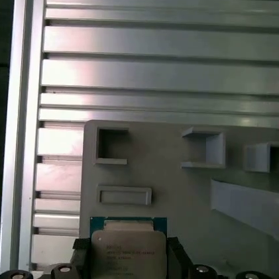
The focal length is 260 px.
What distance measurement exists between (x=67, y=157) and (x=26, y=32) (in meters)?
0.155

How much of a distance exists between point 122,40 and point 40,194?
0.200 meters

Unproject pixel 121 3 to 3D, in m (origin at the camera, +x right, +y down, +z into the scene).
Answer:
(-0.022, -0.160, 0.310)

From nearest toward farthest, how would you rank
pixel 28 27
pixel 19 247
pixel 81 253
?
pixel 81 253 → pixel 19 247 → pixel 28 27

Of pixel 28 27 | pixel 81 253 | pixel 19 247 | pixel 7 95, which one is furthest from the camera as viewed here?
pixel 7 95

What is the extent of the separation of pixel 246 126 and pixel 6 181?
0.276 metres

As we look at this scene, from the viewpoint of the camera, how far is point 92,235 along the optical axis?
14.7 centimetres

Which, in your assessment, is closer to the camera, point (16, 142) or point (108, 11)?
point (16, 142)

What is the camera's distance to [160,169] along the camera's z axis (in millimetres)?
291

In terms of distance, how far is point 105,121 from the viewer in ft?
0.962

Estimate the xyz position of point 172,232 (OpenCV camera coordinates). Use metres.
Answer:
(0.035, 0.100, 0.287)

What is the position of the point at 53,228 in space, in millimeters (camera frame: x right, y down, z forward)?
(-95, 99, 282)

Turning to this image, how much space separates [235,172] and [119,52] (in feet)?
0.610

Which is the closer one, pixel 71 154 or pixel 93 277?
pixel 93 277

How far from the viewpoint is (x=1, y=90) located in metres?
1.125

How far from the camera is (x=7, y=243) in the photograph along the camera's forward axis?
27.5cm

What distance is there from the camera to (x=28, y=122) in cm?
28.8

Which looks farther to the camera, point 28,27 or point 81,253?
point 28,27

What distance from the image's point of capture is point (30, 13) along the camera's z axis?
0.983 ft

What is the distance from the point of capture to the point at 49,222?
0.282m

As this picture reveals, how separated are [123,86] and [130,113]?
3.2 centimetres

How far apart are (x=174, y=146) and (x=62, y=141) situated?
12.6cm

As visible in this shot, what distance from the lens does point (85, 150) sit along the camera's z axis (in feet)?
0.939
